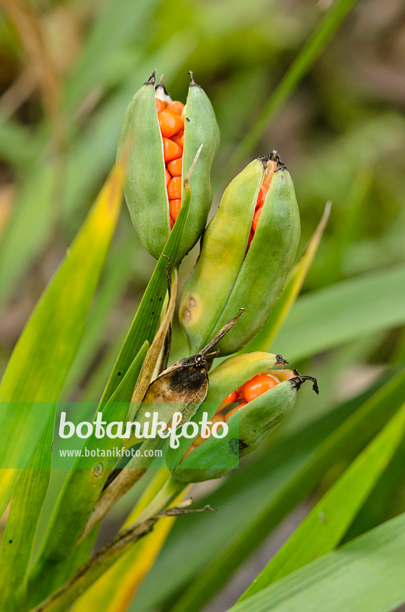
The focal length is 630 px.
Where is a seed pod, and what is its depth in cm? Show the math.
Position in the image: (238, 265)
Edges: (192, 352), (278, 159)
Size in the image = √((278 − 192)² + (352 − 159)²) = 211 px
Actual size ≈ 4.8 cm
Distance = focal length × actual size ÷ size in the image = 630 × 4.8 ÷ 211 = 14.3 cm
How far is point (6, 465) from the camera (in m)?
0.141
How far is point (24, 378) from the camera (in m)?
0.142
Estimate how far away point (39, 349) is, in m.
0.141
